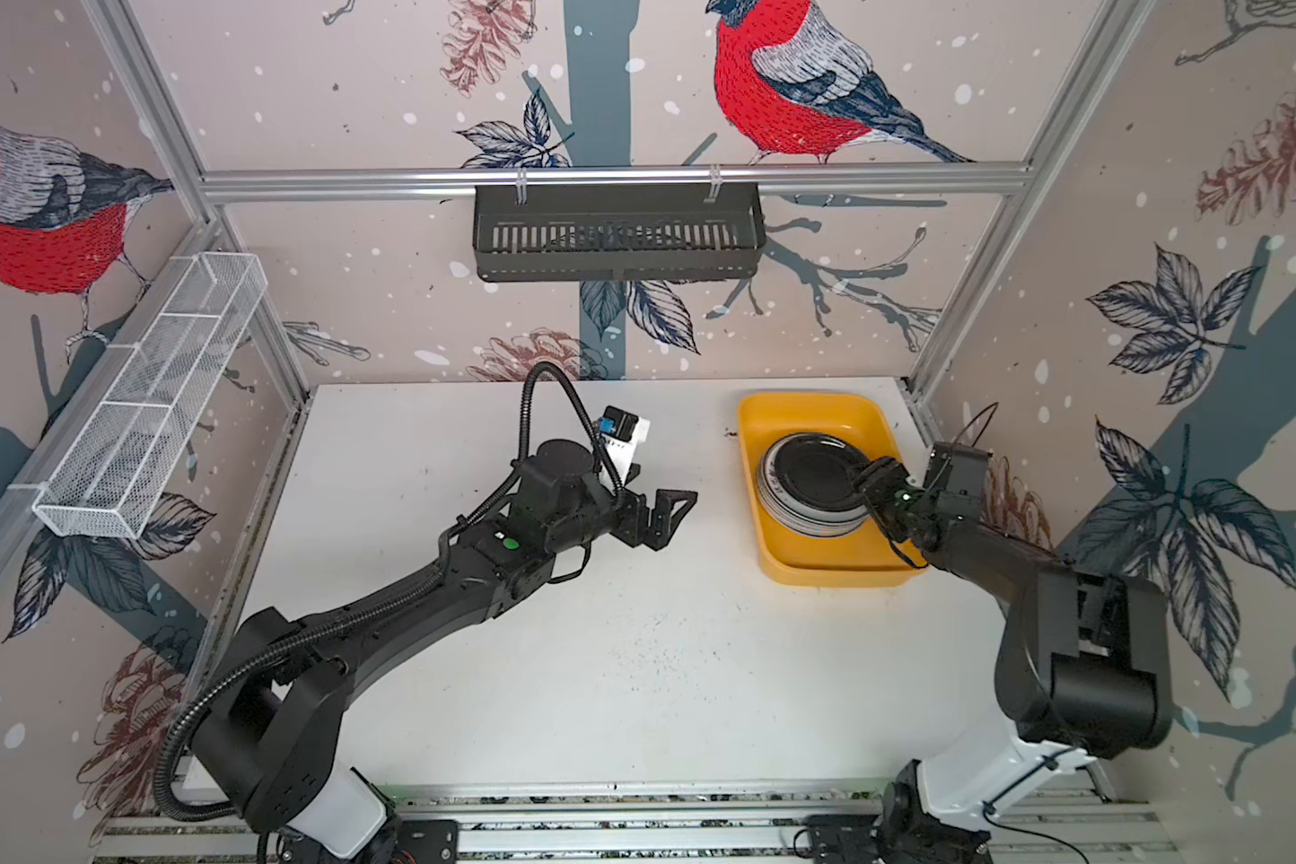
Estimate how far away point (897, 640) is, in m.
0.945
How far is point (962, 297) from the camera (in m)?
1.091
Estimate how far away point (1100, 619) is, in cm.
52.0
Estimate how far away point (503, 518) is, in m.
0.663
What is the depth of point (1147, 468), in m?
0.756
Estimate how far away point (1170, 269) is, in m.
0.718
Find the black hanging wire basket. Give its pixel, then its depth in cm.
(665, 237), 106.9 cm
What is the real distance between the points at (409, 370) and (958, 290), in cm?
97.5
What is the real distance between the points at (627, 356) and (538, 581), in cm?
67.5
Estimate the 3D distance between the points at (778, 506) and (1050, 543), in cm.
37.4
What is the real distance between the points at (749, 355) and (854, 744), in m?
0.673
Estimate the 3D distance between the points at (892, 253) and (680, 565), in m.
0.619
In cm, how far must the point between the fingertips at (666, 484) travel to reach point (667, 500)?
10.2
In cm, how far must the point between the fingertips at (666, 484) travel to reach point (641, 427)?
11.5
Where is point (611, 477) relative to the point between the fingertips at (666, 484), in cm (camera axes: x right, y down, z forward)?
-7.3, -1.4, -12.0
